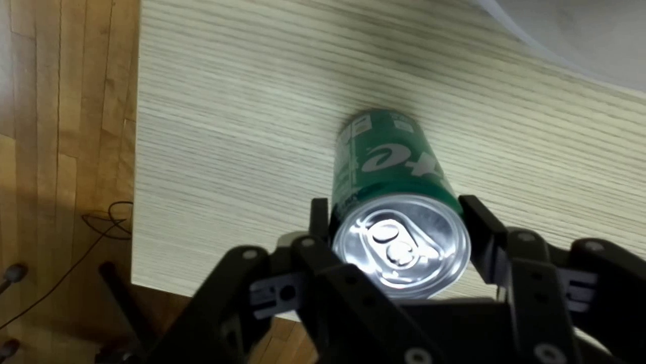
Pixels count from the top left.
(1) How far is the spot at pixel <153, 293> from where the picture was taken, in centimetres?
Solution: 132.4
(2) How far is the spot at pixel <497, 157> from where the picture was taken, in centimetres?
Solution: 23.7
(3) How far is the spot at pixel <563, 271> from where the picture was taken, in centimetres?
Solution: 11.5
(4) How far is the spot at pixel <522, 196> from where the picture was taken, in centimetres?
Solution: 24.9
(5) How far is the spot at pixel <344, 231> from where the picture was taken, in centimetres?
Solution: 14.2
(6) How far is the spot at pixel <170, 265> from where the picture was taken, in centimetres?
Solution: 29.3
